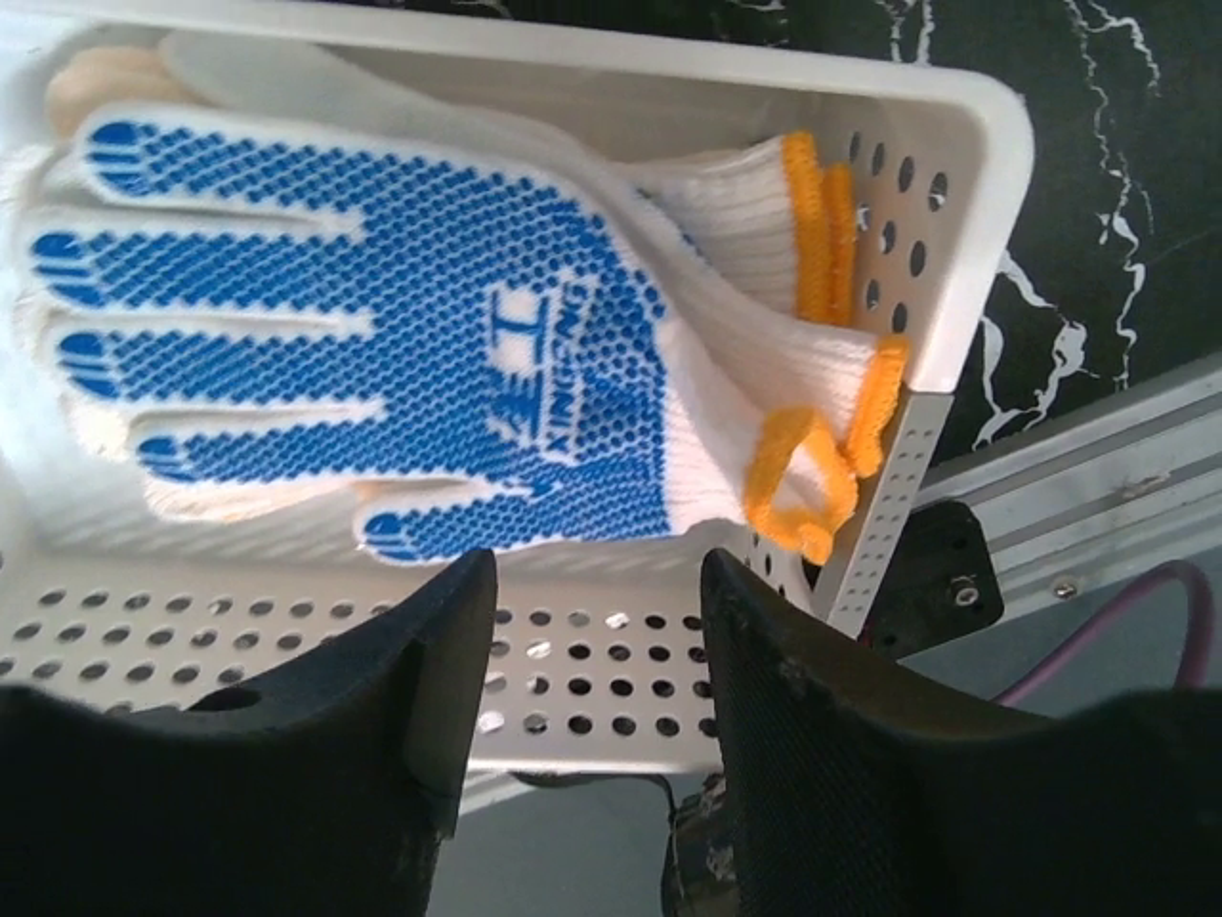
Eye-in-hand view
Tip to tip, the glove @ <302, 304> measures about 0.19 metres.
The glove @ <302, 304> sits 0.20 metres from the camera.
